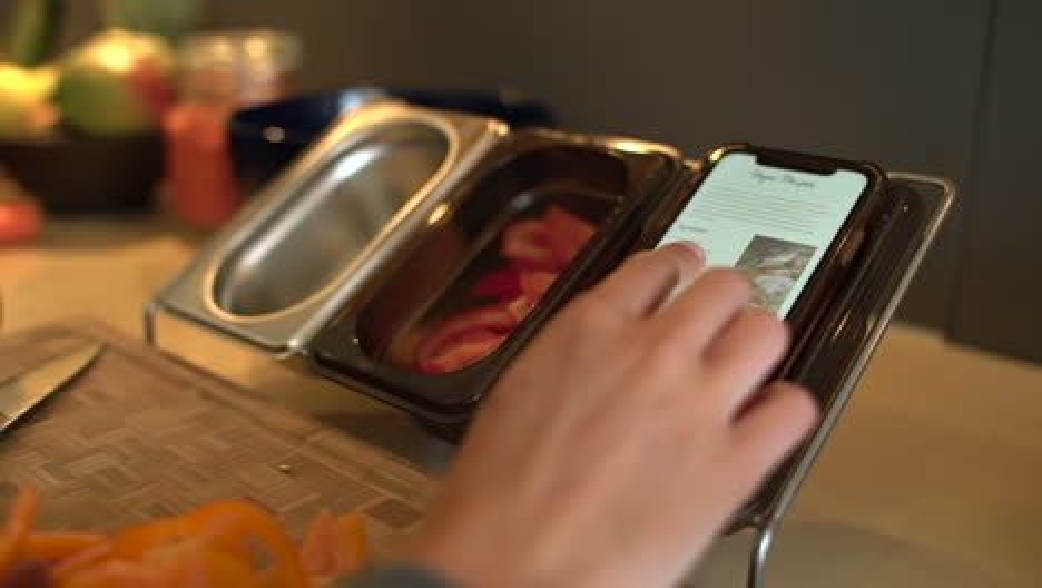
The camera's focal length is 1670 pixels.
The real-world width of the smartphone at pixel (778, 223) is close to 7.6 cm.
